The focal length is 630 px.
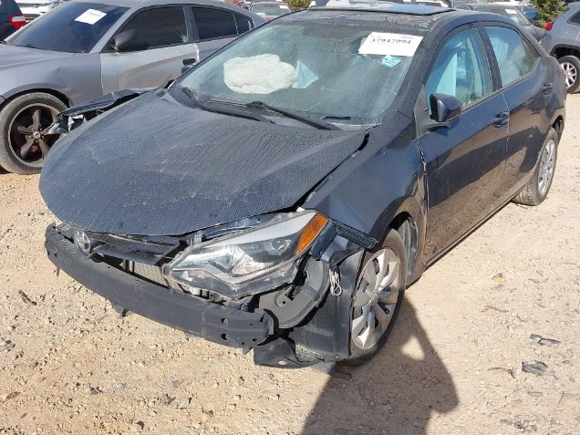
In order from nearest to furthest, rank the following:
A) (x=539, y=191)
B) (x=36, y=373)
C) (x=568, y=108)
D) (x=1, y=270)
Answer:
(x=36, y=373), (x=1, y=270), (x=539, y=191), (x=568, y=108)

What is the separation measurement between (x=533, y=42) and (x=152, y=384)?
4081 millimetres

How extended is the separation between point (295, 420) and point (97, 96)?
4273 mm

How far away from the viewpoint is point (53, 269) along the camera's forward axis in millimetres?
4168

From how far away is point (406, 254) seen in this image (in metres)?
3.32

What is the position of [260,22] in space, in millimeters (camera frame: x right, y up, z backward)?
(-371, 2445, -7814)

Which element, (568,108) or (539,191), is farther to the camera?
(568,108)

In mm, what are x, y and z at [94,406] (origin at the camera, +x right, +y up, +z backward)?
(-902, -871, -2953)

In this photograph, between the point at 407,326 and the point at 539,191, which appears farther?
the point at 539,191

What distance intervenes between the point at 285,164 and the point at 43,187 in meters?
1.26

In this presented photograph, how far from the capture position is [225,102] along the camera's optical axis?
3.75 metres

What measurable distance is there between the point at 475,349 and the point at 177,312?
171 centimetres

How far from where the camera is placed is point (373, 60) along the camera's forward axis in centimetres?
365

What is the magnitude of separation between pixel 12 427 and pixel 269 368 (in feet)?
3.95

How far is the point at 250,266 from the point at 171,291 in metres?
0.41

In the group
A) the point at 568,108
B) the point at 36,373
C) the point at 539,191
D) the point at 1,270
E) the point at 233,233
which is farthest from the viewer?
the point at 568,108

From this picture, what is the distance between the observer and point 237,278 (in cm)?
263

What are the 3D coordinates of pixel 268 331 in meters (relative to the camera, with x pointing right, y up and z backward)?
(-0.09, -0.48, -2.66)

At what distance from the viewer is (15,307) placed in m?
3.71

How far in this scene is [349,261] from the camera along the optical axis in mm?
2819

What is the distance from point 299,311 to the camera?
2.72 metres

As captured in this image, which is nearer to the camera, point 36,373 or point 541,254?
point 36,373

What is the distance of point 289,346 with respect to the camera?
2843mm
